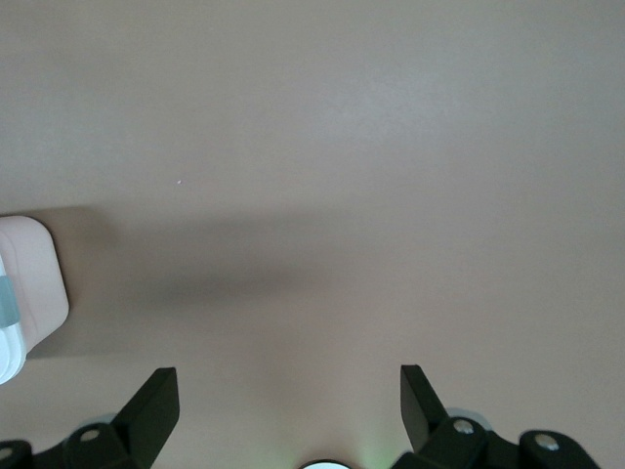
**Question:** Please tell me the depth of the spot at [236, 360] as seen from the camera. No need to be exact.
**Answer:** 652 mm

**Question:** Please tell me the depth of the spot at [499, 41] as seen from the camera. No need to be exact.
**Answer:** 527 mm

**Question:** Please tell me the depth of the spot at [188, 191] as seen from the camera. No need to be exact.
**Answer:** 592 mm

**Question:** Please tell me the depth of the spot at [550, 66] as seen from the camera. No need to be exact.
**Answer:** 532 mm

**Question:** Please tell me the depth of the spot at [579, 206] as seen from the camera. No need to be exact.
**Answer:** 572 mm

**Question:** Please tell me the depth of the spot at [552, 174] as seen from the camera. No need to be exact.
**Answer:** 564 mm

